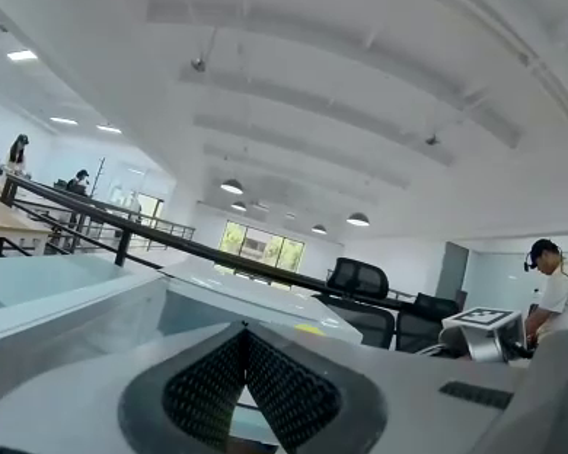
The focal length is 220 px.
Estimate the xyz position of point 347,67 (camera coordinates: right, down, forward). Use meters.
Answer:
(0.959, -2.207, 2.682)

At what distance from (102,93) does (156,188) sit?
285.9 cm

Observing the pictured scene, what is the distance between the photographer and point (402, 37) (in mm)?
1944

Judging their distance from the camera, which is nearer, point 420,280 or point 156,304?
point 156,304

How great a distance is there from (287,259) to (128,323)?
5.79 m

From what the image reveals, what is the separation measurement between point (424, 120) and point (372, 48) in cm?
160.9

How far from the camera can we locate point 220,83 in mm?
3293

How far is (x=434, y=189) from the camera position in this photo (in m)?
4.83

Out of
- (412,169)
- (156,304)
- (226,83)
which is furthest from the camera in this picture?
(412,169)

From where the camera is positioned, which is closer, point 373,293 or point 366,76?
point 373,293

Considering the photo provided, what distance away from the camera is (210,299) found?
410mm

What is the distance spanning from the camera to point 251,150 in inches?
204.60

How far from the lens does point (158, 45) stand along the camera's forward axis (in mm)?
2336

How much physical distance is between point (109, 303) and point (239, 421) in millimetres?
388

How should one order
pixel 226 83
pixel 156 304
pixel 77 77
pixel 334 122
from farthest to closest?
pixel 334 122 > pixel 226 83 > pixel 77 77 > pixel 156 304

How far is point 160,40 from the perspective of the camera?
2239mm

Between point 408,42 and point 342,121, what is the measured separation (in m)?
1.78

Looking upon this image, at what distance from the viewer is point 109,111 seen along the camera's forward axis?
2.12 metres

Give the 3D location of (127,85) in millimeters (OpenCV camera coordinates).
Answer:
(-2070, -1969, 2200)

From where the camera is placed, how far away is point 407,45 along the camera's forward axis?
203.9 centimetres

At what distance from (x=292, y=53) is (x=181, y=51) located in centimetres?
166.4

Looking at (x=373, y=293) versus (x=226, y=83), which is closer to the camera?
(x=373, y=293)

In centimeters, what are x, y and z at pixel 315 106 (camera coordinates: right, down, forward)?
(59.2, -207.1, 356.3)
